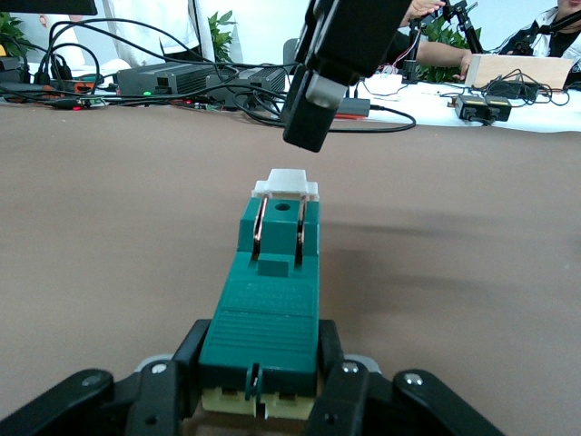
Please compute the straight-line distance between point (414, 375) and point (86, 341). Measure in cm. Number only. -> 14.9
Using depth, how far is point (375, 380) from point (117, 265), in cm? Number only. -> 17.3
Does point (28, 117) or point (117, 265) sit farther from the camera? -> point (28, 117)
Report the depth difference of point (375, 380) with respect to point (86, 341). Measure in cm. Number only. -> -4.9
